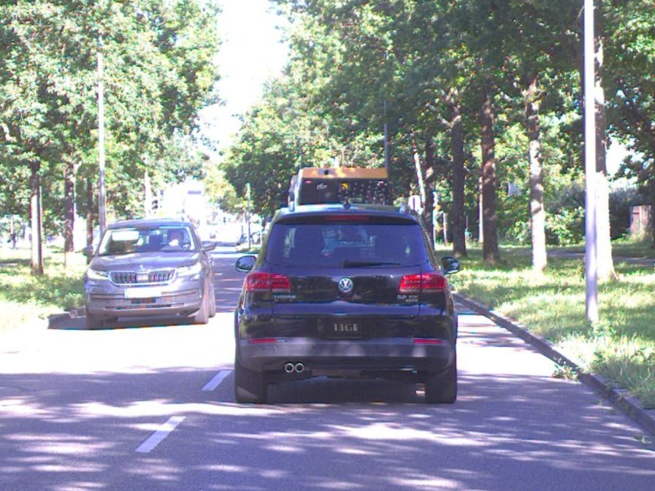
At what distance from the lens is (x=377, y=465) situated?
1565cm

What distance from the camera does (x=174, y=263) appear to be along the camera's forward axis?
3810 centimetres

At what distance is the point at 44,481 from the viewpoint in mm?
14764

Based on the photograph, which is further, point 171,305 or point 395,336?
point 171,305

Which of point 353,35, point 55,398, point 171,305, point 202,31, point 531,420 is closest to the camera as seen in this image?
point 531,420

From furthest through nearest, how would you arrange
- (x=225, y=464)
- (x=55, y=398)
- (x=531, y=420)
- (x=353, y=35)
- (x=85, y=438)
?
(x=353, y=35) > (x=55, y=398) > (x=531, y=420) > (x=85, y=438) > (x=225, y=464)

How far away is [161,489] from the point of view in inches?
562

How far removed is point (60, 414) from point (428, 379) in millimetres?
2955

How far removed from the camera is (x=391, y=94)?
79321 millimetres

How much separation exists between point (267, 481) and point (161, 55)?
165ft

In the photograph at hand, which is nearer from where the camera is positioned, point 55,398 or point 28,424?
point 28,424

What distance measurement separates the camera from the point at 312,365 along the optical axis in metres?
19.5

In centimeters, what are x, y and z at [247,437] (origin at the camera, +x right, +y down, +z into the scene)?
(-56, 134, 1761)

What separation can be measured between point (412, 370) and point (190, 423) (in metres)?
1.86

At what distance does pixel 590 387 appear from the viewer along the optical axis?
2288 cm

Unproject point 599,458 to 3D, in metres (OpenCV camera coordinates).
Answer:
(1.77, 1.38, 16.22)

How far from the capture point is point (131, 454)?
16.3m

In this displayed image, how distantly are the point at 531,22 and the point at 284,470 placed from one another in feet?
99.6

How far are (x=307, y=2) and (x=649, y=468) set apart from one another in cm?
5621

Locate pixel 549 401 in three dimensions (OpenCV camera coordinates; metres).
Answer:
(1.89, 1.32, 21.29)

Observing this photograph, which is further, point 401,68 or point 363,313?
point 401,68

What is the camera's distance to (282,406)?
66.3 feet

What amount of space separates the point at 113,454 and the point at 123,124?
49.7 metres
